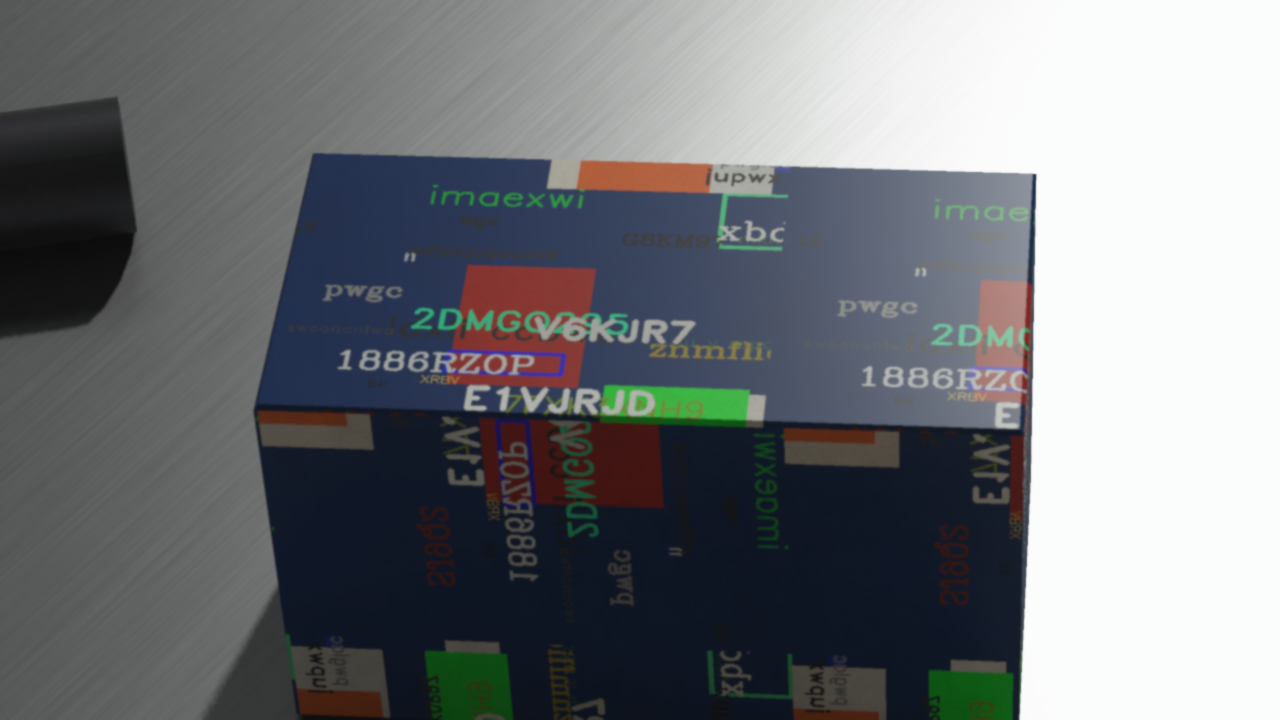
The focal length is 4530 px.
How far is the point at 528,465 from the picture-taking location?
0.750m

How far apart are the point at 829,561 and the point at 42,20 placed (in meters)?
0.267

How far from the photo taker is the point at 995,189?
2.556 feet

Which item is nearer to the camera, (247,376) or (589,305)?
(589,305)

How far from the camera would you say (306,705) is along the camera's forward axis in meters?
0.796

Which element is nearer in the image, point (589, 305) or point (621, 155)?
point (589, 305)

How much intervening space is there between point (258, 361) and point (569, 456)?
5.31 inches

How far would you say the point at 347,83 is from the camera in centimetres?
92.8

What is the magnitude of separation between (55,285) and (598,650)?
0.165m

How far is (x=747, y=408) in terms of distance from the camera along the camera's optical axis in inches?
29.19

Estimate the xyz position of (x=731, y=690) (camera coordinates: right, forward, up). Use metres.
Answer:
(0.016, 0.782, -0.057)

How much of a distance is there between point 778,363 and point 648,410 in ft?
0.078

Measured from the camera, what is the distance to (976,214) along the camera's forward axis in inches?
30.49

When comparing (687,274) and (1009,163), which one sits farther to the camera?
(1009,163)

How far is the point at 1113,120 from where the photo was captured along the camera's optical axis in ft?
2.979

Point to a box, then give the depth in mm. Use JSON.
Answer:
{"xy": [652, 440], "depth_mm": 743}

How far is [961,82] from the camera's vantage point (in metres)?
0.919

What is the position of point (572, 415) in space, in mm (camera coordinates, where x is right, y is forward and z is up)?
(-11, 742, -9)
